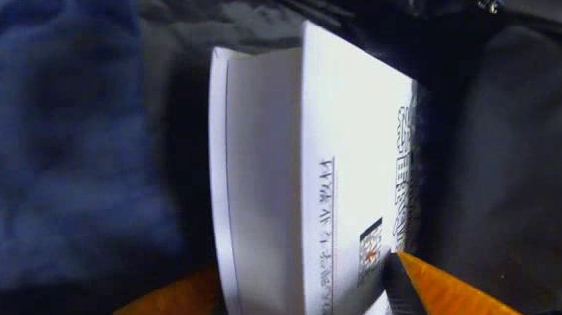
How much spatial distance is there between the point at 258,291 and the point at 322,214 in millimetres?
32

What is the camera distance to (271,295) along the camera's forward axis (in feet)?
0.253

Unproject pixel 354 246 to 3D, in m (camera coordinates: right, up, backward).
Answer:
(0.022, -0.032, -0.092)

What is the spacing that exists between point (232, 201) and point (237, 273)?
0.080 feet

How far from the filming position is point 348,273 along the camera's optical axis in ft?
0.301

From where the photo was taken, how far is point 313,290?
7.5 cm

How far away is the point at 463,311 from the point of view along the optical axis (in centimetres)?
7.5

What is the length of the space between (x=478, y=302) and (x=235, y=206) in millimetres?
86

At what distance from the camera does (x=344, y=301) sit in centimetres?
9.2

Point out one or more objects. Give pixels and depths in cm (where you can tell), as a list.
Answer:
- blue schoolbag (28, 150)
- white book (304, 219): 6.8 cm

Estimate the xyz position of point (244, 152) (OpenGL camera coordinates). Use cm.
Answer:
(-0.9, 0.1, -7.2)

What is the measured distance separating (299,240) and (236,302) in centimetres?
3.7

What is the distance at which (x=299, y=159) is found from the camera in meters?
0.065

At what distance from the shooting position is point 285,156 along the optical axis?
6.7 cm

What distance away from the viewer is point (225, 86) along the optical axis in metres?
0.073
